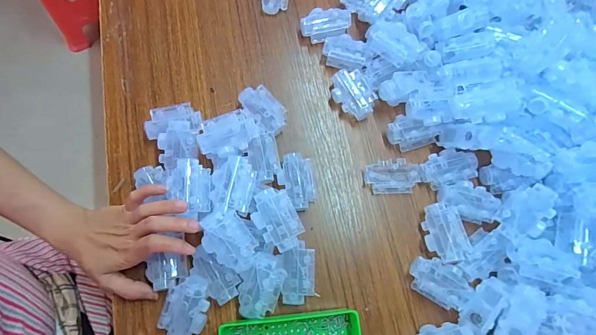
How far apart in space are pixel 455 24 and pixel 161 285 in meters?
0.479

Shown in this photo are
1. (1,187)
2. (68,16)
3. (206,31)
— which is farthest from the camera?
(68,16)

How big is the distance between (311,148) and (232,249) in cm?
17.1

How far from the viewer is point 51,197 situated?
1.167 ft

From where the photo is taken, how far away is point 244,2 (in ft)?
1.619

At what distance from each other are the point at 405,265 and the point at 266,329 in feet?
0.596

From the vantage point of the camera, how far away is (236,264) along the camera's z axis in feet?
1.159

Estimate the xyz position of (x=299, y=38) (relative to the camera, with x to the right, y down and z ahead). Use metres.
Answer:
(0.002, -0.187, 0.486)

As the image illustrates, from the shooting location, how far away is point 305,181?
408mm

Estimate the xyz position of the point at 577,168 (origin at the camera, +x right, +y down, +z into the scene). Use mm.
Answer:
(306, 1, 383)

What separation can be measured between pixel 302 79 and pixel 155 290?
32.5 centimetres

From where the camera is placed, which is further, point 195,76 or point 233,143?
point 195,76

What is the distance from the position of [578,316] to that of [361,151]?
28.1 cm

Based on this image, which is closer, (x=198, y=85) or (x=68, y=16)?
(x=198, y=85)

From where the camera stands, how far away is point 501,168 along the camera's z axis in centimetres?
42.6

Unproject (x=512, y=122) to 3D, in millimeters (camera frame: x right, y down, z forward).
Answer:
(259, -54, 418)

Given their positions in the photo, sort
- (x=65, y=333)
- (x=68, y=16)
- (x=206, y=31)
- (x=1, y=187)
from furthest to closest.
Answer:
(x=68, y=16) → (x=206, y=31) → (x=65, y=333) → (x=1, y=187)

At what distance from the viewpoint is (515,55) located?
43.2 centimetres

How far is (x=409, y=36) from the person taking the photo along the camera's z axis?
17.48 inches

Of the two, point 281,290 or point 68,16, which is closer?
point 281,290

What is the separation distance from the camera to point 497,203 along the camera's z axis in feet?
1.358

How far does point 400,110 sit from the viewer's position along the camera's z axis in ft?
1.527

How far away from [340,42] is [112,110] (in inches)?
12.72
